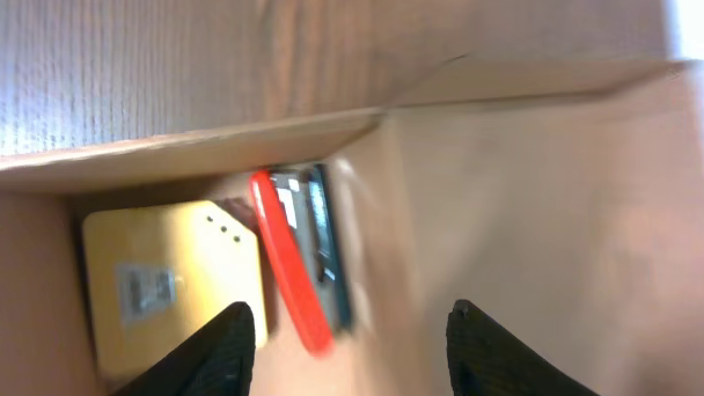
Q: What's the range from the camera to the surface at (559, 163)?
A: Estimated at 272 millimeters.
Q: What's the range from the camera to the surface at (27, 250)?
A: Estimated at 140 millimeters.
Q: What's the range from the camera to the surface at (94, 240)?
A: Estimated at 176 millimeters.
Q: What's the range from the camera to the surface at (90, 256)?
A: Estimated at 175 millimeters.
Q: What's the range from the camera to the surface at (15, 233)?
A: Estimated at 134 millimeters.
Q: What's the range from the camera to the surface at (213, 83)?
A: Estimated at 204 millimeters.
